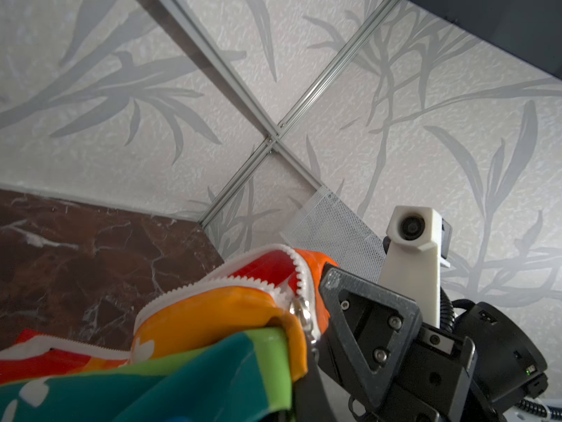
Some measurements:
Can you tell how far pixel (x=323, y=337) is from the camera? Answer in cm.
It's about 14.0cm away.
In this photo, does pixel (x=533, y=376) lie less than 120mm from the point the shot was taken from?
No
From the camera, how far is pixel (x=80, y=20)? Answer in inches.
About 13.6in from the camera.
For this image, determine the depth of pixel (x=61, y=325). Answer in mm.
About 306mm from the camera.
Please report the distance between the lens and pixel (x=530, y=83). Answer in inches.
Maybe 23.1in.
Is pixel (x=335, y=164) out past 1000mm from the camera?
No
